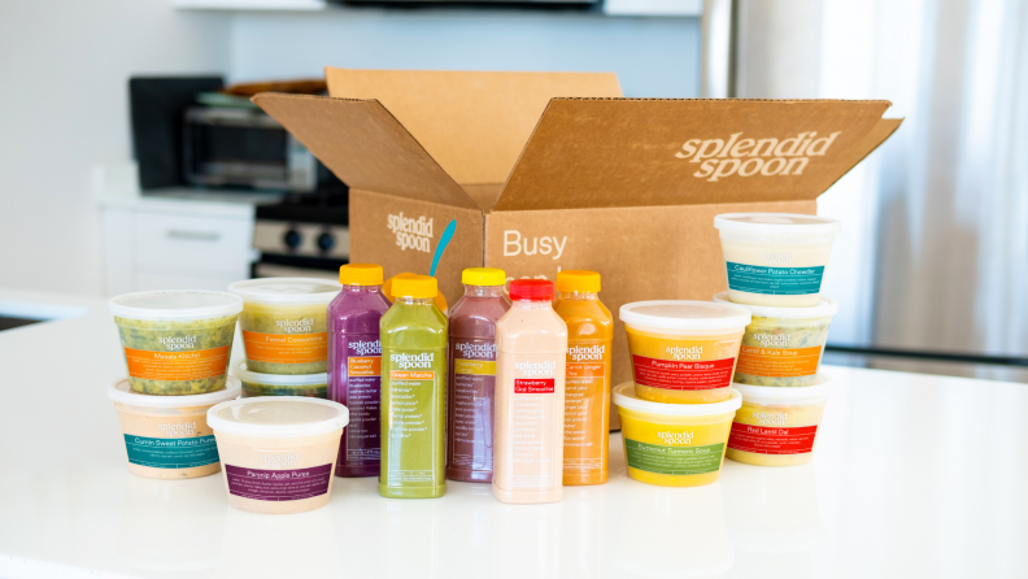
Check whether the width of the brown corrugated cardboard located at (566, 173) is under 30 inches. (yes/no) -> yes
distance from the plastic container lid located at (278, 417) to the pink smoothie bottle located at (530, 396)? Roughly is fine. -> ~8 inches
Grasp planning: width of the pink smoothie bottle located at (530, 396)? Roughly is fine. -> ~2 inches
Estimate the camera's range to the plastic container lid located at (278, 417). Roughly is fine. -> ~46 inches
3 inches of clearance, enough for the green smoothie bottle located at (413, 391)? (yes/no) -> yes
